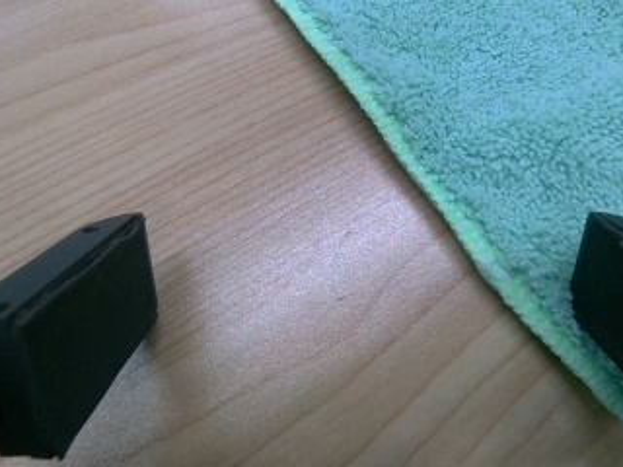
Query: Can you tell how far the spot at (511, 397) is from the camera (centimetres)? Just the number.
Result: 8.8
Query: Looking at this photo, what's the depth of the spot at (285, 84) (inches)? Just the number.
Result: 4.7
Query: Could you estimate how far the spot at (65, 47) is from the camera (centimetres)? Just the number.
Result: 12.7
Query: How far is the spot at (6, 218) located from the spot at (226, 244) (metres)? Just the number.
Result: 0.056
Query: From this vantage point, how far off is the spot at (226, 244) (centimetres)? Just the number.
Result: 10.4
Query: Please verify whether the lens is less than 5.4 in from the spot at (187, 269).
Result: yes
